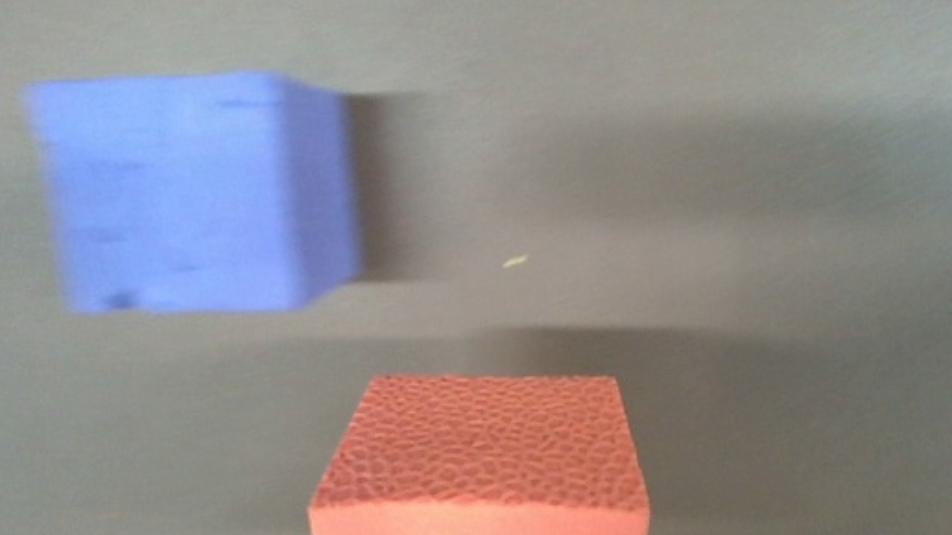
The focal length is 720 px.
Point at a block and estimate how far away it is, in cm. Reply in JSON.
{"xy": [202, 194], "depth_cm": 17.5}
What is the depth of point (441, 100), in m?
0.224
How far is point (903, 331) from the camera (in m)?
0.238
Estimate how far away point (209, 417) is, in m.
0.256
